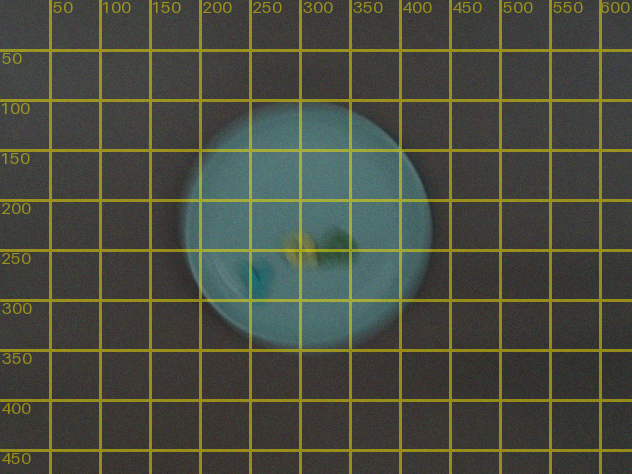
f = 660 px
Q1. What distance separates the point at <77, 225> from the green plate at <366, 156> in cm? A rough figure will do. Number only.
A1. 25

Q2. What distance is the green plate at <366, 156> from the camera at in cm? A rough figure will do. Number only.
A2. 54

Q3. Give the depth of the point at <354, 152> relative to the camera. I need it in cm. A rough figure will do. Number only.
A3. 54

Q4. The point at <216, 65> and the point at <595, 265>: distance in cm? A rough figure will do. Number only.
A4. 36

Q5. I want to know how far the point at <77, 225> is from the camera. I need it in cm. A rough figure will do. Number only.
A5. 55

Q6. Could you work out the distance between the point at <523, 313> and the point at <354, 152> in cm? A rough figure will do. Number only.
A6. 20

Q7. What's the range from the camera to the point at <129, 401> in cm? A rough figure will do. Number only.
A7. 58

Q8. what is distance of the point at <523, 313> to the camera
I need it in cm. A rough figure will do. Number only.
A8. 57

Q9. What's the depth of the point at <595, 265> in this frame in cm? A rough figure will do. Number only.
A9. 57

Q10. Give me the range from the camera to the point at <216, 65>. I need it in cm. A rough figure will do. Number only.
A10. 54

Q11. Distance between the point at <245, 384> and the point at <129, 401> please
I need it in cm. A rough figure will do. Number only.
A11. 11

